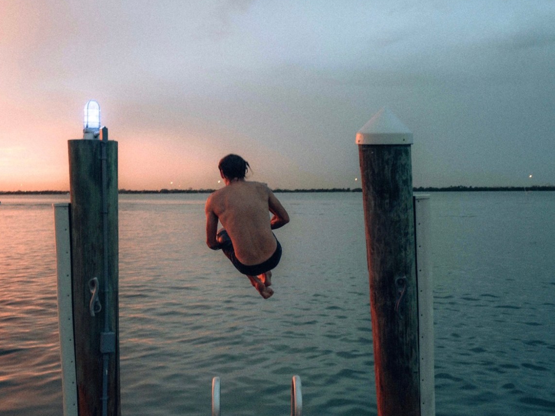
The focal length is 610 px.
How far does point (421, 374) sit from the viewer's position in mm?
5098

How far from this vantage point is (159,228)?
54713 mm

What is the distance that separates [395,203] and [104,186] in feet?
7.90

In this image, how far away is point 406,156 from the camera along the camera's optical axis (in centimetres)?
509

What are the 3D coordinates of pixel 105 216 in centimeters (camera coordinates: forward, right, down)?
(511, -145, 7)

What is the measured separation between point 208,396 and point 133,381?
1655 mm

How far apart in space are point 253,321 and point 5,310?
6814mm

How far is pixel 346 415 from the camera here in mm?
8878

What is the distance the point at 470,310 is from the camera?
55.4ft

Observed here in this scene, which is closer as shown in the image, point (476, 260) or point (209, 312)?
point (209, 312)

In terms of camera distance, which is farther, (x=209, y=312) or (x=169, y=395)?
(x=209, y=312)

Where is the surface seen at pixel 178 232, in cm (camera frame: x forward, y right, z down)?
(4968, -807, 202)

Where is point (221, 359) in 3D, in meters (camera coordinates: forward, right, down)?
(11.82, -1.10, 2.97)

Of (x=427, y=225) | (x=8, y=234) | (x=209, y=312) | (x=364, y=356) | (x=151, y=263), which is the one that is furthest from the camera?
(x=8, y=234)

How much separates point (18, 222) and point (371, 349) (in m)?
55.9

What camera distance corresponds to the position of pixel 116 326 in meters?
5.28

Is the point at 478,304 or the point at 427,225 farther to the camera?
the point at 478,304

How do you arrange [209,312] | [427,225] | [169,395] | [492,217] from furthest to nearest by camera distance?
[492,217] → [209,312] → [169,395] → [427,225]

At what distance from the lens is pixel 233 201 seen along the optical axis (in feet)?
18.5

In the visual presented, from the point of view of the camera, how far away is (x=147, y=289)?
20.3 metres

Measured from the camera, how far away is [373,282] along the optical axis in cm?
510

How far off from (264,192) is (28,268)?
2174 centimetres

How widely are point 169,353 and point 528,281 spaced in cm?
1499
